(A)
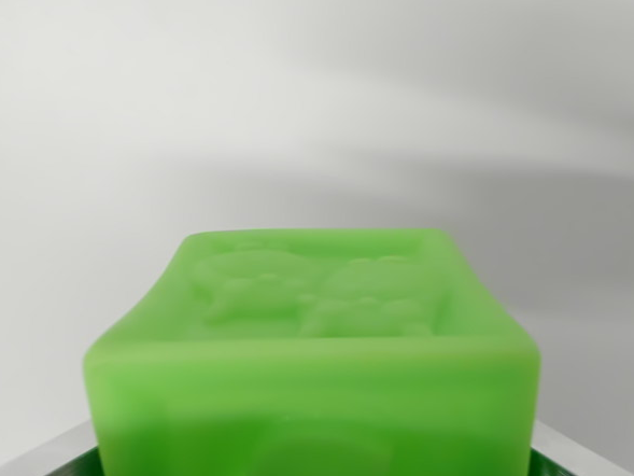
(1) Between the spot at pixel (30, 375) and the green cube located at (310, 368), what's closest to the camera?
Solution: the green cube located at (310, 368)
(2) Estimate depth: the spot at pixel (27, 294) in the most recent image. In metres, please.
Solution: 0.247 m
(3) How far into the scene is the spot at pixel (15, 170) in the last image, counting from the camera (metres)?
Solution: 0.232 m
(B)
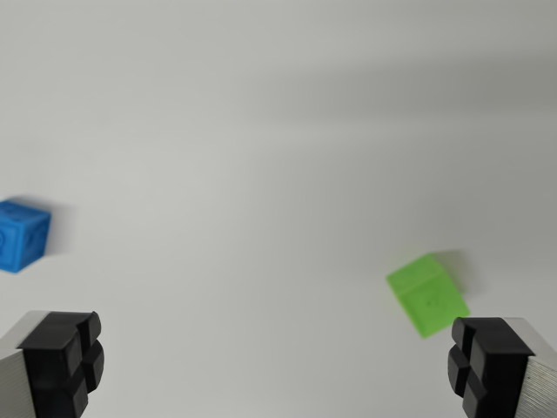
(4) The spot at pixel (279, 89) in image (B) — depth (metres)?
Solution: 0.449 m
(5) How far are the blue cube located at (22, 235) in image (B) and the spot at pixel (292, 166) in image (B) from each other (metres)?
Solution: 0.276 m
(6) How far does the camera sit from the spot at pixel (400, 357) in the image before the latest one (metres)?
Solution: 0.071 m
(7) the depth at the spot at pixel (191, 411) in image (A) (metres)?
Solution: 0.072 m
